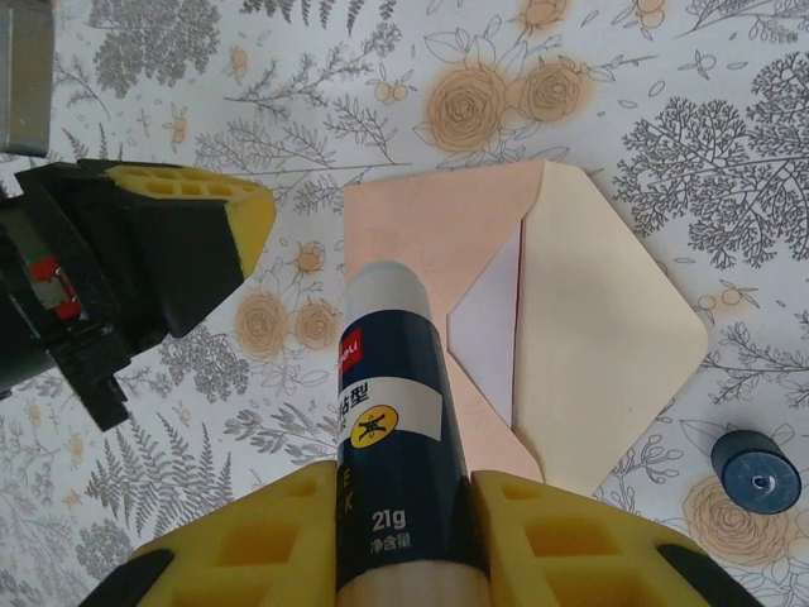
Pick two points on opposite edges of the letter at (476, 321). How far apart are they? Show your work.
Physical size: about 3.4 cm
Edges: (447, 320), (516, 324)
Size in the image = sqrt((516 - 447)^2 + (324 - 320)^2) = 69 px
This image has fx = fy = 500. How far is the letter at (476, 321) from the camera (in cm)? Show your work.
Depth = focal length * physical size / size in the image = 500 * 3.4 / 69 = 24.6 cm
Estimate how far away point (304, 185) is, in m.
0.286
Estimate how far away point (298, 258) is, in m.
0.290
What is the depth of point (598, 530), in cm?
6.9
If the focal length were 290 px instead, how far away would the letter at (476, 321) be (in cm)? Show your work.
Depth = focal length * physical size / size in the image = 290 * 3.4 / 69 = 14.3 cm
